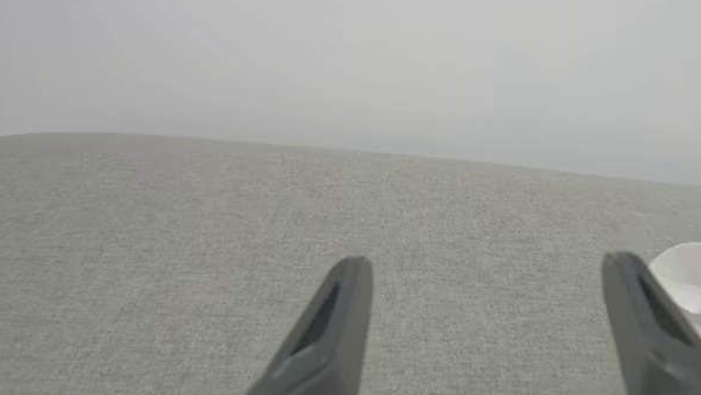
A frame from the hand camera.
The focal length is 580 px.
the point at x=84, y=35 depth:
53.0 cm
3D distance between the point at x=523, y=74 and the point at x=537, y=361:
34.0 cm
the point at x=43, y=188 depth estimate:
36.9 cm
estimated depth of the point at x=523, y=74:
51.2 cm
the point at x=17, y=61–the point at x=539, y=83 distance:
44.4 cm
